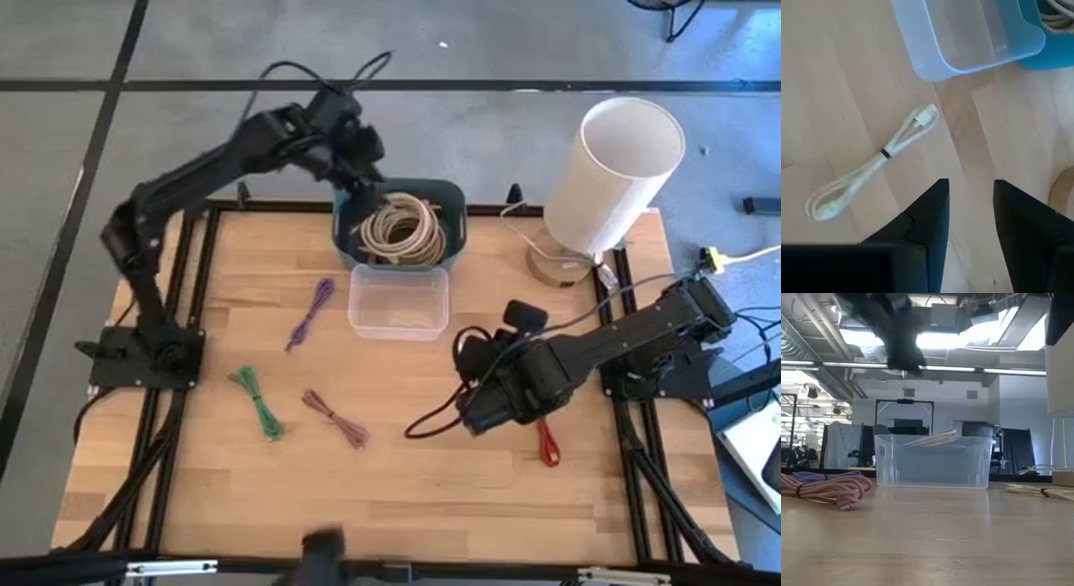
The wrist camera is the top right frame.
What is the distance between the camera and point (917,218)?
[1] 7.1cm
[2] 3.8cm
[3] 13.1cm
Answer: [1]
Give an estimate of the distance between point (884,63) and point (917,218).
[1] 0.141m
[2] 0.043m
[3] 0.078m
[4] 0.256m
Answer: [4]
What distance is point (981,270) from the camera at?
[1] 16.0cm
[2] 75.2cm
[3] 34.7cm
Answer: [3]
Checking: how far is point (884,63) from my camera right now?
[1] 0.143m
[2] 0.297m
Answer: [2]
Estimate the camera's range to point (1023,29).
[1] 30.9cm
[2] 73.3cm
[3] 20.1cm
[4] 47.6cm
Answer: [1]
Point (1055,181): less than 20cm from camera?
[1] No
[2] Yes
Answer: [1]
